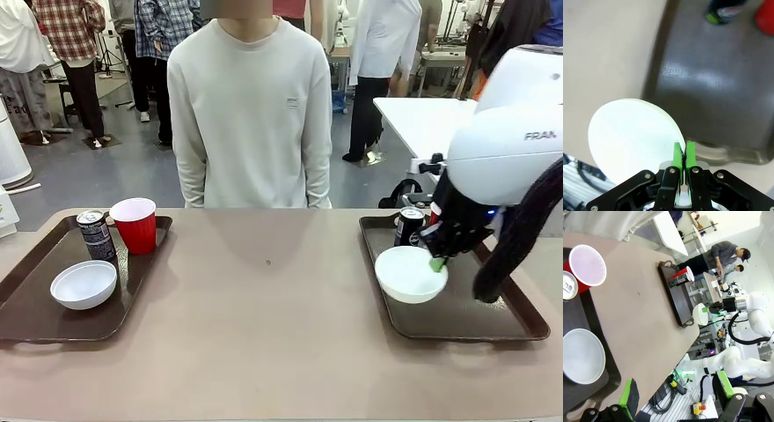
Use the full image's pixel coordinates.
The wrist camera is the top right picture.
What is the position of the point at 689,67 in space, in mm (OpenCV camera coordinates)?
(35, -66, 273)

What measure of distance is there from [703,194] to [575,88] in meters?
0.338

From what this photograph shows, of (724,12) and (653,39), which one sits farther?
(653,39)

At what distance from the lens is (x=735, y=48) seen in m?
0.254

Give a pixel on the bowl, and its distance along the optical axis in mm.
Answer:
(629, 139), 177 mm

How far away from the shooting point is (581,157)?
0.354 meters

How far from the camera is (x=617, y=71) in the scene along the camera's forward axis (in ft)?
0.963

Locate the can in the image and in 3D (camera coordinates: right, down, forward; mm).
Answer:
(722, 9), at (68, -128, 176)

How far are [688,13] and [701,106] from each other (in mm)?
172

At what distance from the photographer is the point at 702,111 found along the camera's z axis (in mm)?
287

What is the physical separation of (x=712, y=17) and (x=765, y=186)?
0.400 meters

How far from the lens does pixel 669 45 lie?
0.268 metres

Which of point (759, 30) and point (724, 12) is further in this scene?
point (759, 30)

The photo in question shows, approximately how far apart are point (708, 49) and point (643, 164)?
8.30 inches

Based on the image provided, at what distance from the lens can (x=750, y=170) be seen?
308 mm

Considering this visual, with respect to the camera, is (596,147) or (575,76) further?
(575,76)

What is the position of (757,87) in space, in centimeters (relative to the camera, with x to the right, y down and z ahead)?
(16.4, -3.4, 26.5)

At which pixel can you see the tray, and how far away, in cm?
(724, 100), 27.8 cm

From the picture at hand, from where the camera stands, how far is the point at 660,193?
7.9 cm

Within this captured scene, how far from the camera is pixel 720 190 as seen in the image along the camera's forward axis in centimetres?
8.8
